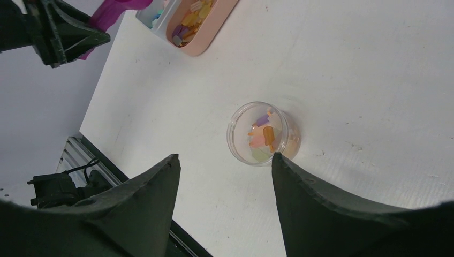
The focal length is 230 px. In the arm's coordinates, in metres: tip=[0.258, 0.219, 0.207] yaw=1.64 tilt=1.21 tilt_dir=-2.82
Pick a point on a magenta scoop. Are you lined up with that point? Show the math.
Magenta scoop: at (114, 10)
Where the gripper would land if lowered straight down: (306, 174)
Error right in the picture ≈ -0.212 m
Error up in the picture ≈ 0.237 m
Picture right, in the arm's axes = (cos(yaw), sin(yaw)) = (cos(1.64), sin(1.64)) = (-0.069, 0.998)
Picture up, in the arm's axes = (-sin(yaw), cos(yaw)) = (-0.998, -0.069)
Move = error right × picture right + error up × picture up = -0.212 × (-0.069, 0.998) + 0.237 × (-0.998, -0.069) = (-0.222, -0.228) m
Target = tip + move = (0.258, 0.219) + (-0.222, -0.228) = (0.036, -0.009) m
Distance to move = √((-0.222)² + (-0.228)²) = 0.318 m
Lined up (within 0.02 m)? 0.318 ≥ 0.02, so no
